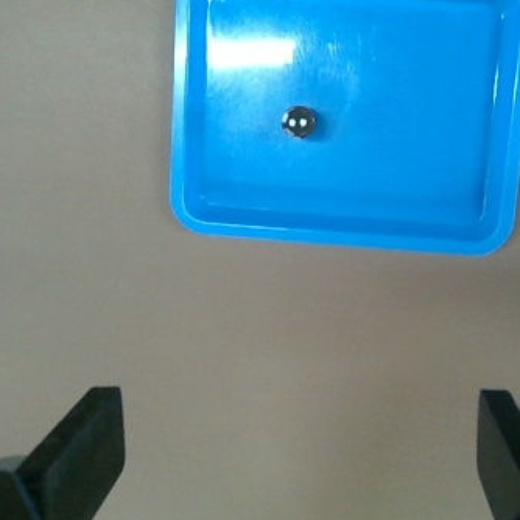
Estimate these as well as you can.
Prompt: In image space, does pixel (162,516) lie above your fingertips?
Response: No.

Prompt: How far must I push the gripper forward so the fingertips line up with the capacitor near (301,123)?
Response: I'd say 396 mm.

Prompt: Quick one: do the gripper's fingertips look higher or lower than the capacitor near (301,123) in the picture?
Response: The gripper's fingertips are lower in the picture.

